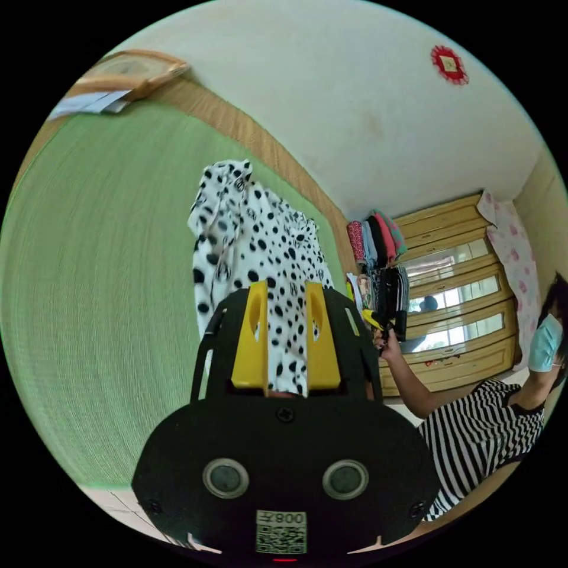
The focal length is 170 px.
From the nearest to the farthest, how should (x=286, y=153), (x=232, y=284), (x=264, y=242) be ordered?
1. (x=232, y=284)
2. (x=264, y=242)
3. (x=286, y=153)

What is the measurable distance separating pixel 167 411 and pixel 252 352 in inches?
7.14

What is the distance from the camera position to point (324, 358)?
0.233 ft

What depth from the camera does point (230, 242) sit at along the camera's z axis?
0.917ft

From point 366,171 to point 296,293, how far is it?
96.5 cm

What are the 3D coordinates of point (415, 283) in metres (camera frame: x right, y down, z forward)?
(1.180, -0.051, 1.249)

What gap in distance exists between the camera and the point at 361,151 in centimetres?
65.9

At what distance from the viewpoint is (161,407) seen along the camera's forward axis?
5.10 inches

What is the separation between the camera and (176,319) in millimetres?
182

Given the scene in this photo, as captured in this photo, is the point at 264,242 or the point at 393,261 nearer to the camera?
the point at 264,242

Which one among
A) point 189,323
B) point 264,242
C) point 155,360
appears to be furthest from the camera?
point 264,242

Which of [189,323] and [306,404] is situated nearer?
[306,404]

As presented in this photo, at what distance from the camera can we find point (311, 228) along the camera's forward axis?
582 millimetres

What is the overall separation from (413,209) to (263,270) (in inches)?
67.23

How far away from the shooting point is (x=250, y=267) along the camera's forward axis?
12.36 inches

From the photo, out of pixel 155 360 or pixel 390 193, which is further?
pixel 390 193

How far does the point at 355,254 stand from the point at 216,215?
112.3 cm

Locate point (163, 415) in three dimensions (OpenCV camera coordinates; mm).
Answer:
(-144, 148, 126)

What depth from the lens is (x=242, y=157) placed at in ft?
1.19

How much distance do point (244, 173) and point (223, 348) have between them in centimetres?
38.6

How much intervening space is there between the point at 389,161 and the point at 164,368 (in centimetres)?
128.5

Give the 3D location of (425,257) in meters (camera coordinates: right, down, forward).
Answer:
(1.285, -0.296, 1.190)

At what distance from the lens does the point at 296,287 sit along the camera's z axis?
0.41 meters
